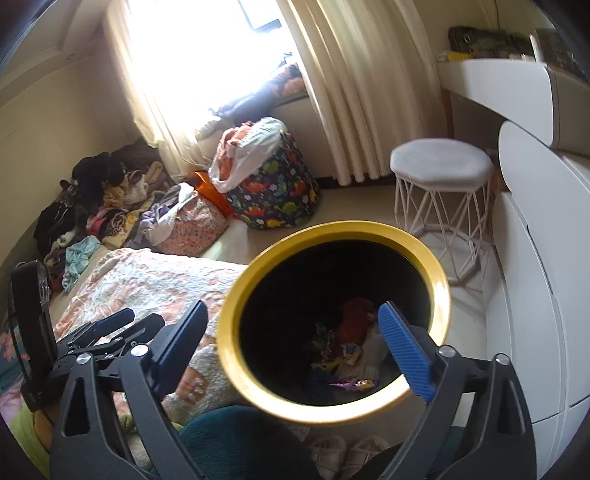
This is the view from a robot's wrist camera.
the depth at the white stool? 0.479 m
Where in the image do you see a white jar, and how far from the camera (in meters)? No white jar in view, so I can't say.
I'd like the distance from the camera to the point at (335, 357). 0.375 m
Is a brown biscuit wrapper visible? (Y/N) N
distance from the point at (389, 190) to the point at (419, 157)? 0.697 m
